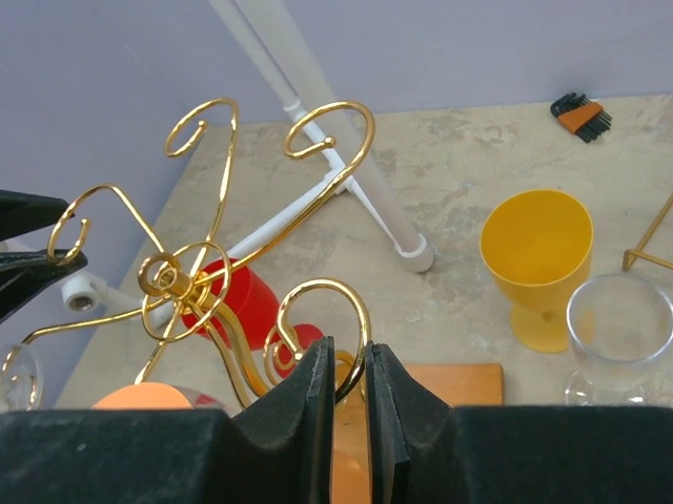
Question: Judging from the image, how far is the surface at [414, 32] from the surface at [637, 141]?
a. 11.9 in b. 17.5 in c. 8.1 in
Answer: a

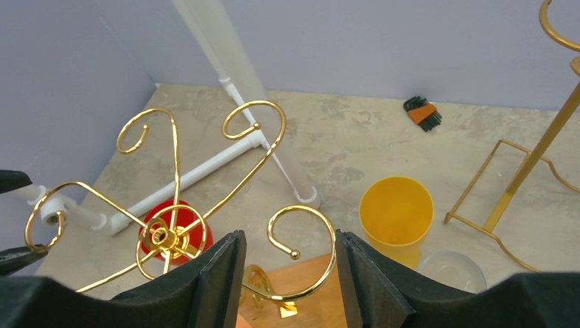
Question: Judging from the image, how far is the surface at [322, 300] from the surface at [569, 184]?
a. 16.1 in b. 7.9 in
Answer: a

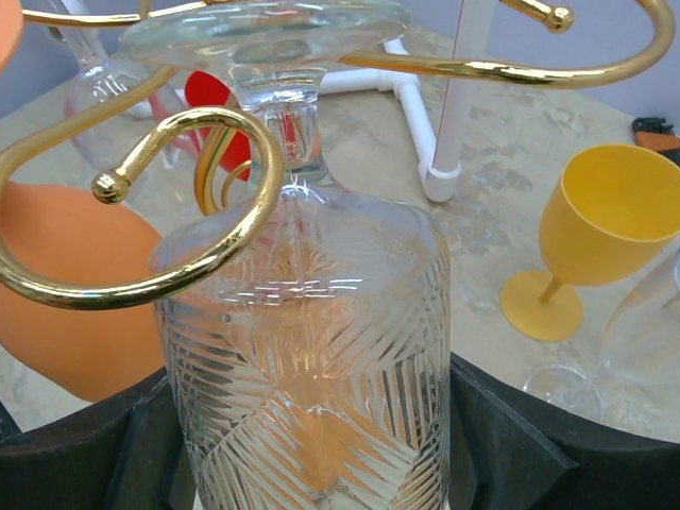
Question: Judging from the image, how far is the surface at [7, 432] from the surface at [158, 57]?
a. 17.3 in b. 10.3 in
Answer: a

